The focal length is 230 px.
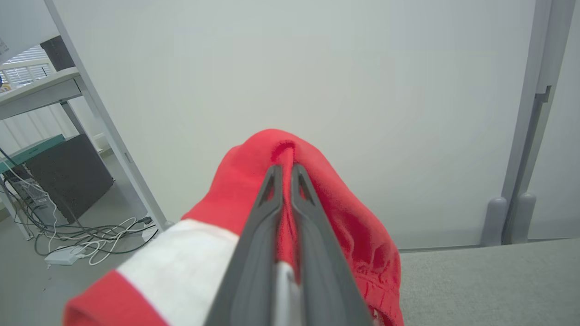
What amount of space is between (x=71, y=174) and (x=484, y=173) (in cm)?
205.3

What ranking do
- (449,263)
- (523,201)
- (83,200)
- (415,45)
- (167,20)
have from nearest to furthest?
(449,263) → (415,45) → (167,20) → (523,201) → (83,200)

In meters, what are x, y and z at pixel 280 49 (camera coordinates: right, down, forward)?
(-0.020, -0.233, 0.456)

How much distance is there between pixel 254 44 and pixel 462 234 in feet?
2.317

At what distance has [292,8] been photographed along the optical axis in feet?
1.377

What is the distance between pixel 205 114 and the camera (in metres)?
0.552

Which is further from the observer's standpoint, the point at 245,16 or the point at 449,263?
the point at 245,16

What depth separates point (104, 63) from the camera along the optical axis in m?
0.526

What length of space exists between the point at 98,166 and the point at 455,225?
210.4 centimetres

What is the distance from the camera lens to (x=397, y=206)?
586 millimetres

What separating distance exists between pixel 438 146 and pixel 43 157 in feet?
6.296

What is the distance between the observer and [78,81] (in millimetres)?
699

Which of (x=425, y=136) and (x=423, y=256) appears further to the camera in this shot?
(x=425, y=136)

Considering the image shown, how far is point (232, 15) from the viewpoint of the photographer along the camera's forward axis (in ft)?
1.444

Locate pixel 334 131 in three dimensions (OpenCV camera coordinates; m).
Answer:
(0.102, -0.072, 0.518)

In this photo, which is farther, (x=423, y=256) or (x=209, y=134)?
(x=209, y=134)

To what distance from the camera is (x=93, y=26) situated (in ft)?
1.602

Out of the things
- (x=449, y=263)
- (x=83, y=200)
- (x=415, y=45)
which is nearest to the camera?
(x=449, y=263)

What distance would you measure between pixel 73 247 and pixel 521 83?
71.60 inches

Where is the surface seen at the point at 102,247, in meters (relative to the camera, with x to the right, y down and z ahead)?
(-0.929, 0.419, 1.088)

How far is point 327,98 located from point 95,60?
570 millimetres

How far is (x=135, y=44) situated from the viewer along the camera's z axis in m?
0.494

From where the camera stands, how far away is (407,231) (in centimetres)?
61.8
